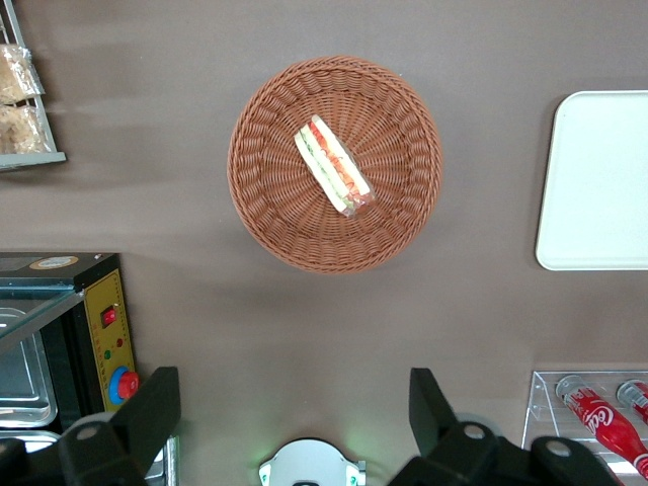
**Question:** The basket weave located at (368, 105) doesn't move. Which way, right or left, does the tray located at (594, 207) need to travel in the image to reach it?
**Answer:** Left.

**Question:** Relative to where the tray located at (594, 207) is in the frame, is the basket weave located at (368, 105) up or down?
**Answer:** Up.

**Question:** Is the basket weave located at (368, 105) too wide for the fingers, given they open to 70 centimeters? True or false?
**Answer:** False.

